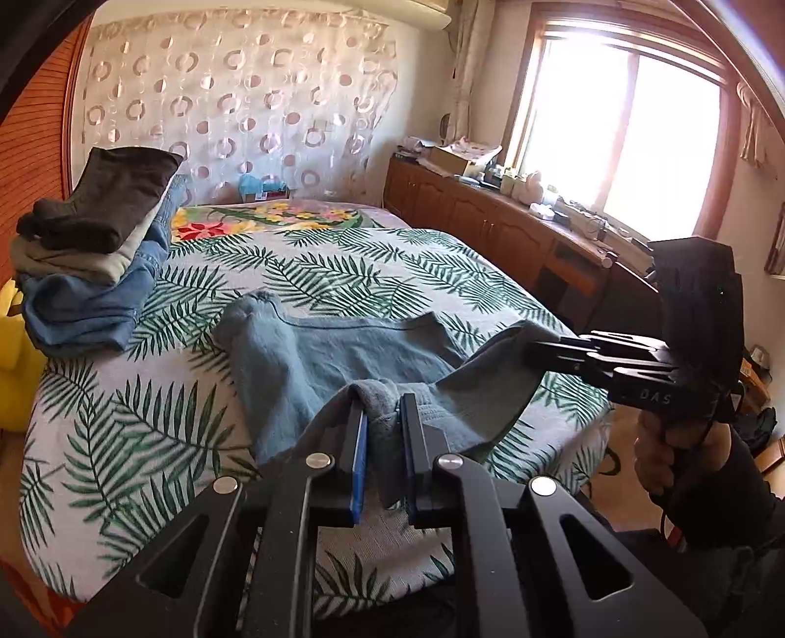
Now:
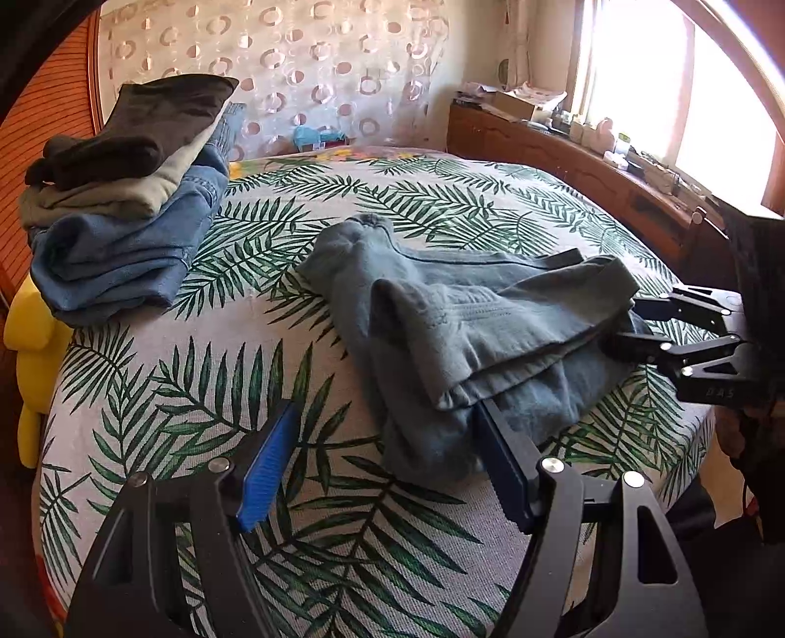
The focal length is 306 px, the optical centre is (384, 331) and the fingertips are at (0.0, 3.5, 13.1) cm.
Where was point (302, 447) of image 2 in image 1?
[204, 449]
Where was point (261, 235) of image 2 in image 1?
[189, 300]
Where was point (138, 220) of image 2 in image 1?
[104, 286]
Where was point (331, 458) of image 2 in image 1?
[221, 456]
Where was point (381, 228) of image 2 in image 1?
[270, 302]
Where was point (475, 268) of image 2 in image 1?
[339, 332]
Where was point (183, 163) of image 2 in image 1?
[135, 242]
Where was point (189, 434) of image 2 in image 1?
[135, 438]
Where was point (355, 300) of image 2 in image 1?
[245, 355]
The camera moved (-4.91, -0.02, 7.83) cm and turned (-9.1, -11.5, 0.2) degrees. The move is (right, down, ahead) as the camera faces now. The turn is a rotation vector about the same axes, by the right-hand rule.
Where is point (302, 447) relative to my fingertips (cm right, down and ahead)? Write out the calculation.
In image 1: (204, 449)
Lens distortion: too large to triangulate
Estimated depth ≈ 12.6 cm
Right of the camera ≈ -3.7 cm
Down from the camera ≈ 5.2 cm
Offset = (right, down, depth) − fingertips = (-3.7, 5.2, 12.6) − (0.0, 3.5, 13.1) = (-3.7, 1.7, -0.5) cm
Between the fingers? maybe
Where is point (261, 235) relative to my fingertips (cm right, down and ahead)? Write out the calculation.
In image 1: (189, 300)
Lens distortion: too large to triangulate
Estimated depth ≈ 23.5 cm
Right of the camera ≈ -10.5 cm
Down from the camera ≈ -8.1 cm
Offset = (right, down, depth) − fingertips = (-10.5, -8.1, 23.5) − (0.0, 3.5, 13.1) = (-10.5, -11.6, 10.4) cm
Between the fingers? no
